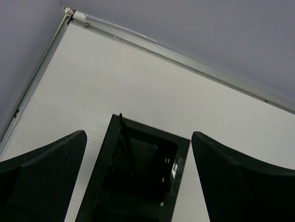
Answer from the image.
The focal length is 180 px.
Operator: How far do you reckon the metal rail at (184, 57) is from the point at (262, 172)? No need to be exact. Use a full sentence.
Robot: A straight line from the metal rail at (184, 57) to the point at (262, 172) would be 39 centimeters long.
Operator: Distance of the thin black stick at (122, 127) from the lens? No need to be exact. Use a full sentence.
Robot: The thin black stick at (122, 127) sits 22 centimeters from the camera.
Operator: How far is the metal rail at (184, 57) from where the picture was taken? No need to be exact. Use a full sentence.
Robot: The metal rail at (184, 57) is at a depth of 42 centimeters.
